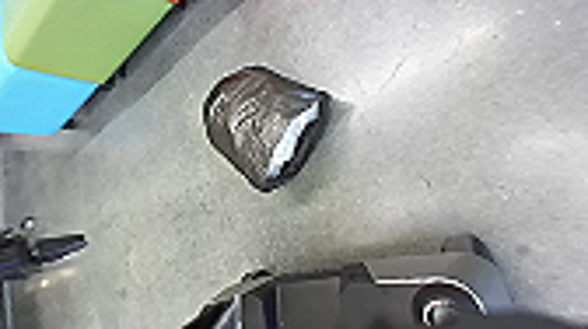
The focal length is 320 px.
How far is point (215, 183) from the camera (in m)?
1.156
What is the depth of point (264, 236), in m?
1.019
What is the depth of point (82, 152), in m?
1.766
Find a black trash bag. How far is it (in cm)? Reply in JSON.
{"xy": [267, 113], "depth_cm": 78.9}
